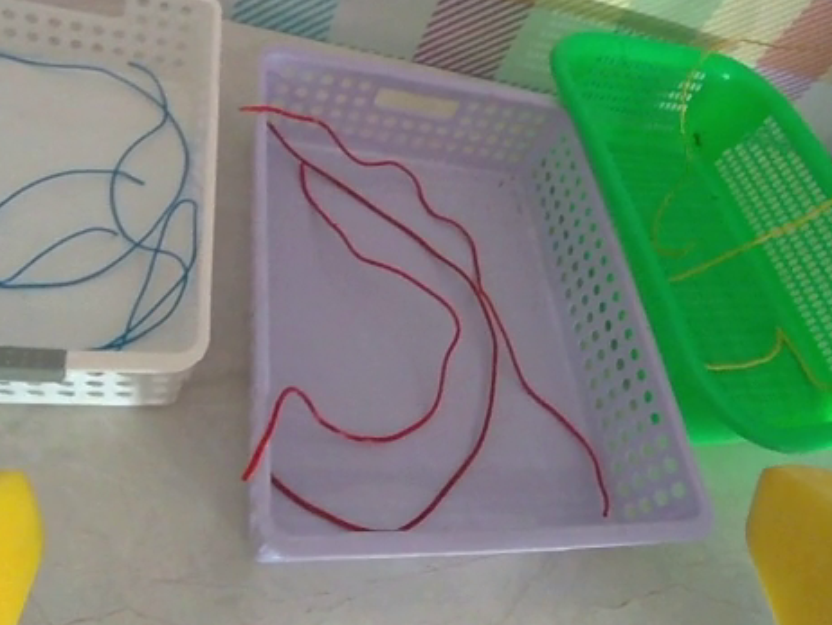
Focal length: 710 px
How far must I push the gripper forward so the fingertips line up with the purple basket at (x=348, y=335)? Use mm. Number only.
330
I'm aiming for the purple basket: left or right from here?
left
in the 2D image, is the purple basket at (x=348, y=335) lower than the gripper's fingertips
no
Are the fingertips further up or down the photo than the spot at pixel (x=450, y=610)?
up
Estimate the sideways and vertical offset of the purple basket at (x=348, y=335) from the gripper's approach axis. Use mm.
left: 26, down: 193
